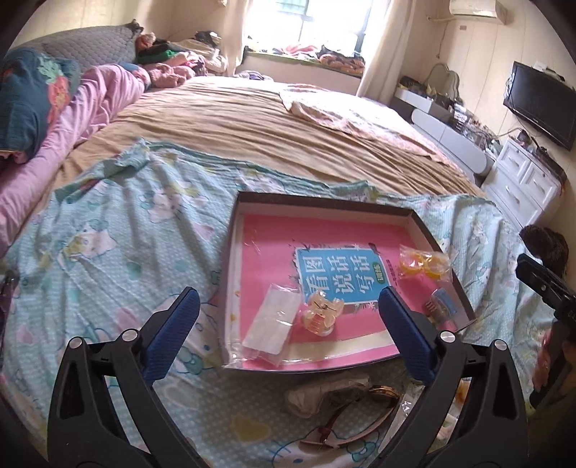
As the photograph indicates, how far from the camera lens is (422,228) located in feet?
1.069

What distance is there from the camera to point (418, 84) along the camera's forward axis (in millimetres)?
2013

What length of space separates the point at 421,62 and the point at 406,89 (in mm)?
536

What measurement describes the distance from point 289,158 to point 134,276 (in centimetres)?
38.8

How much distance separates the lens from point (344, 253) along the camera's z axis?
0.948 feet

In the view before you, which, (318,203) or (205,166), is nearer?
(318,203)

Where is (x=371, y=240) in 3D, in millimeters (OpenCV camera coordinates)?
(129, 16, 323)

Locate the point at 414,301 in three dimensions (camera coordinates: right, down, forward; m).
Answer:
(0.168, 0.094, 0.250)

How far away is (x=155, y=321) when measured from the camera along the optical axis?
75mm

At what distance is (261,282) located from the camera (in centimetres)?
23.9

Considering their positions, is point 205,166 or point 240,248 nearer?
point 240,248

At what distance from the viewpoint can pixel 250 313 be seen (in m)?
0.209

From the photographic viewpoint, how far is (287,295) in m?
0.216

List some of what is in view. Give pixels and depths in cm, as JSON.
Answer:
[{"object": "tray", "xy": [324, 201], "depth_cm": 32.2}, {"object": "pearl hair clip", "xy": [321, 314], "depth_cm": 19.5}]

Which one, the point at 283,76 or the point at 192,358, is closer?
the point at 192,358

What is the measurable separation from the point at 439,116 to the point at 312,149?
2.015m

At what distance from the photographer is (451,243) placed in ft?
1.145

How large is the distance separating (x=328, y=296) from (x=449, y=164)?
37.12 inches
